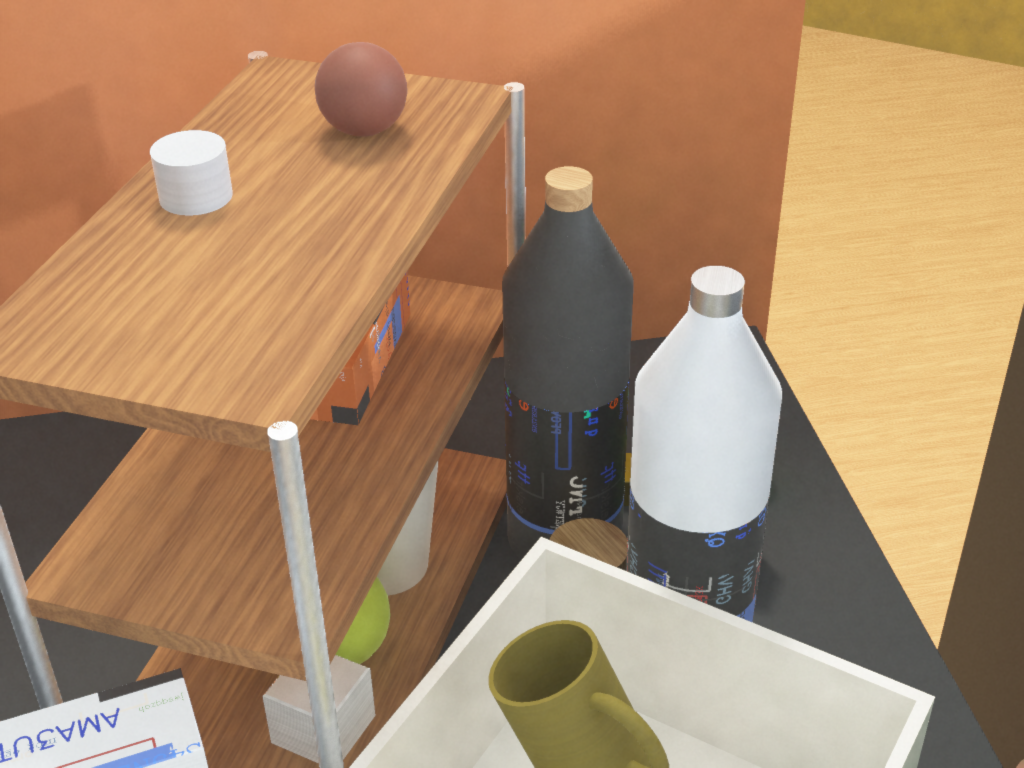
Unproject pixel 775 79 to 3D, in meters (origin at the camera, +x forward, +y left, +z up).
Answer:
(1.159, -0.214, 0.247)

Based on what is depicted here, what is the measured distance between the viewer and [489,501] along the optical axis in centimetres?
110.6

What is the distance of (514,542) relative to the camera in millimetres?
1076

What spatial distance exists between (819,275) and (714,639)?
219.7cm

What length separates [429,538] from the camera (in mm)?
1026

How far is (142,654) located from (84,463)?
22.5 cm

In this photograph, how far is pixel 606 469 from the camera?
1013 millimetres

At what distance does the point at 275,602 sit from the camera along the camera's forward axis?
802mm

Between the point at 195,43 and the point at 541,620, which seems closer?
the point at 541,620

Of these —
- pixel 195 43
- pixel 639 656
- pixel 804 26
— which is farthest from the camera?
pixel 804 26

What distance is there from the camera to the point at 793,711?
87.5cm

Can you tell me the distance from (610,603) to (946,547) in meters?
1.58

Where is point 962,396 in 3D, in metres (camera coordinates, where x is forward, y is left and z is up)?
(2.653, -0.836, -0.023)

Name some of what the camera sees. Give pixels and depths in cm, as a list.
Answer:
- bottle (704, 452): 83.6 cm

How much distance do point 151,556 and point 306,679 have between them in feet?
0.43

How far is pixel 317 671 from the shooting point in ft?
2.49

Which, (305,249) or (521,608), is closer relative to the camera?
(305,249)

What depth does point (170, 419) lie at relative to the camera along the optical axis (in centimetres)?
68.3
